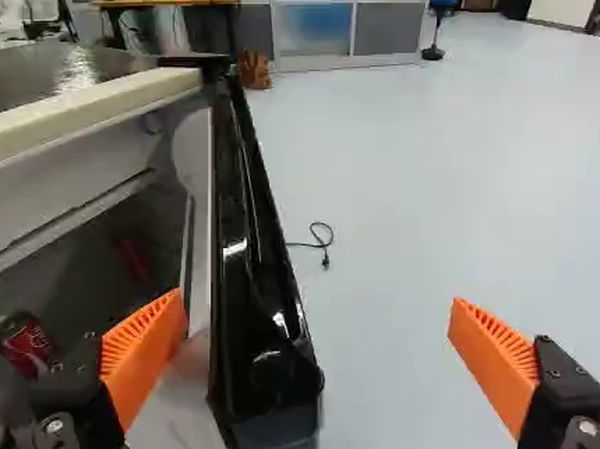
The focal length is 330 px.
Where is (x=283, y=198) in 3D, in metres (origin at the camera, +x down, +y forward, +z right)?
(-0.127, 1.693, -0.079)

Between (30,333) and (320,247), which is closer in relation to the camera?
(30,333)

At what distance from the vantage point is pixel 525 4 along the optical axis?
655.8 cm

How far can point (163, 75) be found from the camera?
1.405 feet

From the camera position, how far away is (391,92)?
3120 mm

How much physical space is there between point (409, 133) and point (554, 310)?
61.85 inches

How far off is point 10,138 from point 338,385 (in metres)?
0.876

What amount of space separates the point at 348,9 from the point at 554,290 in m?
3.444

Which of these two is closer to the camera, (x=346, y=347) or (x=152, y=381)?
(x=152, y=381)

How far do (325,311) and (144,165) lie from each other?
775 millimetres

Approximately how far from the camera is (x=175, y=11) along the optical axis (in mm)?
3053

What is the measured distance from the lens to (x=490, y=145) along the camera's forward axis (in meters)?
2.159

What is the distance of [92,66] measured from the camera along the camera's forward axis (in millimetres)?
477

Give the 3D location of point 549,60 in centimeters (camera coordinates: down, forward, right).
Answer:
(-220.2, 424.4, 334.1)

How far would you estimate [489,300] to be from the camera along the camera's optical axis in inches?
44.44

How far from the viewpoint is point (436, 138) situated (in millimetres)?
2249

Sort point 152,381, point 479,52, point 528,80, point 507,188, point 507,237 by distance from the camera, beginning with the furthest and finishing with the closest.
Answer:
point 479,52 > point 528,80 > point 507,188 > point 507,237 > point 152,381

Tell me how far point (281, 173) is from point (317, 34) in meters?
2.390

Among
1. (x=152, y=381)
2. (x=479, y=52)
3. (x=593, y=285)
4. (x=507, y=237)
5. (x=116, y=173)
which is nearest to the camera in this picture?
(x=152, y=381)

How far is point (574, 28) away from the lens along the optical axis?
18.915 feet

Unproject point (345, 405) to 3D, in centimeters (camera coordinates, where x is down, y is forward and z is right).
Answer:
(47.8, 86.5, 12.0)

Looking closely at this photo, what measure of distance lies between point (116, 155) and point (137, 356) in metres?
0.419

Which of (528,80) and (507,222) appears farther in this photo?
(528,80)
